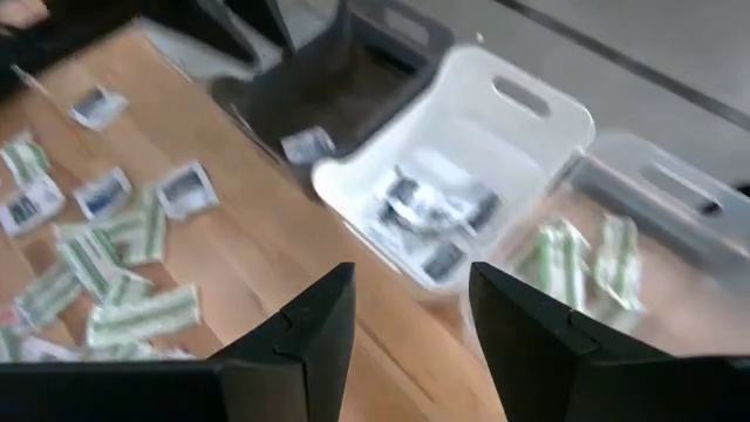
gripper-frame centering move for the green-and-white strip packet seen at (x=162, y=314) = left: 19.6 cm; down: 13.6 cm
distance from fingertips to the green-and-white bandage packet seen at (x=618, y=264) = 26.7 cm
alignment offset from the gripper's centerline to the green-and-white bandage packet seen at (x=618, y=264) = right: 17.9 cm; down: 9.2 cm
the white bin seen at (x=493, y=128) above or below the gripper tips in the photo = above
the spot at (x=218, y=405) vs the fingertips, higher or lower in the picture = lower
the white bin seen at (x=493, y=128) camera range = 37.1 cm
